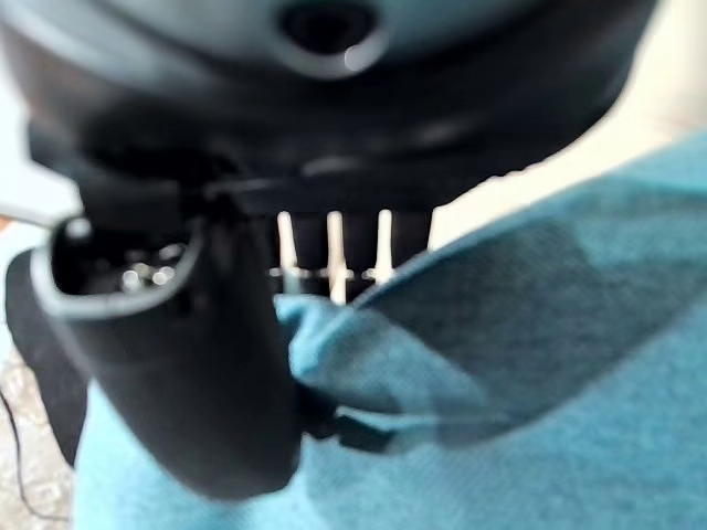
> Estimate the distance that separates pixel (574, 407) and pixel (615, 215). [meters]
About 0.060 meters, straight-line.
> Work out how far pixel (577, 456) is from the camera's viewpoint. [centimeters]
Looks like 9.9 centimeters.
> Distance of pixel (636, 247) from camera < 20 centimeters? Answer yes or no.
yes
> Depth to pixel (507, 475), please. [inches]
I'd say 4.1 inches.
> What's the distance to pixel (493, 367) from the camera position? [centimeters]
I'd estimate 10.3 centimeters.
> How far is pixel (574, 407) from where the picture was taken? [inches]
Roughly 3.9 inches.
